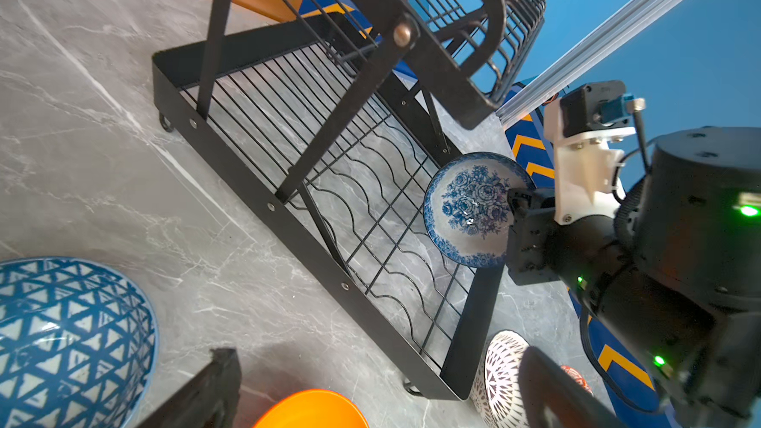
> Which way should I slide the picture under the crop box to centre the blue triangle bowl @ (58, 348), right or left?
right
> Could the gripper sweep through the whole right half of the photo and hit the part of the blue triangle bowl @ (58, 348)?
no
